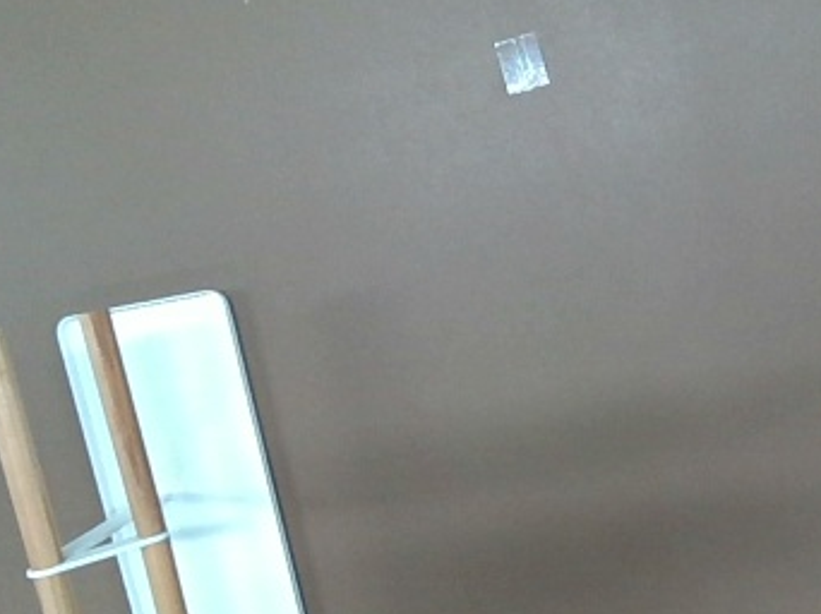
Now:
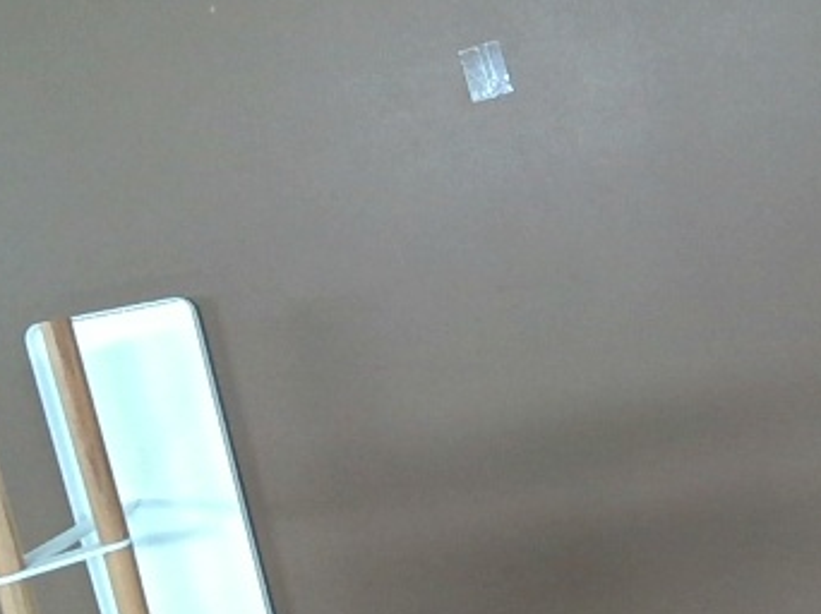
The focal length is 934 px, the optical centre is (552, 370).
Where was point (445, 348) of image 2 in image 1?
[479, 342]
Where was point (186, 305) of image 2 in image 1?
[218, 298]
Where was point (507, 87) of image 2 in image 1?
[543, 79]
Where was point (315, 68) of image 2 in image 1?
[350, 60]
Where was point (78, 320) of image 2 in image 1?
[114, 312]
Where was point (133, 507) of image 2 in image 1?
[166, 500]
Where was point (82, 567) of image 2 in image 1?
[113, 562]
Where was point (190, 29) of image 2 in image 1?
[225, 21]
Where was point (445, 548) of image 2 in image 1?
[478, 542]
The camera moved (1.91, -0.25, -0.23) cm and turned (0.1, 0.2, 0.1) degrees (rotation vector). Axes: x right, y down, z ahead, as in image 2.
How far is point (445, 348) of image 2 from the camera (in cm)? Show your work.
In image 1: (479, 342)
Lens distortion: small
With the camera's turn undone = (479, 342) rotated by (-0.1, -0.2, -0.1) degrees = (476, 344)
Shift in x = 476 - 445 = 31 px
Pixels from centre = 476 - 552 = -76 px
Depth = (focal length * move right - pixels from centre * move ahead) / shift = (934 * 1.91 - (-76) * (-0.23)) / 31 = (1783.94 - 17.48) / 31 = 1766.46 / 31 = 57.0 cm
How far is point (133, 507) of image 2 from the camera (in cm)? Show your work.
In image 1: (166, 500)
Lens distortion: small
With the camera's turn undone = (166, 500) rotated by (-0.1, -0.2, -0.1) degrees = (162, 503)
Shift in x = 162 - 133 = 29 px
Pixels from centre = 162 - 552 = -390 px
Depth = (focal length * move right - pixels from centre * move ahead) / shift = (934 * 1.91 - (-390) * (-0.23)) / 29 = (1783.94 - 89.7) / 29 = 1694.24 / 29 = 58.4 cm
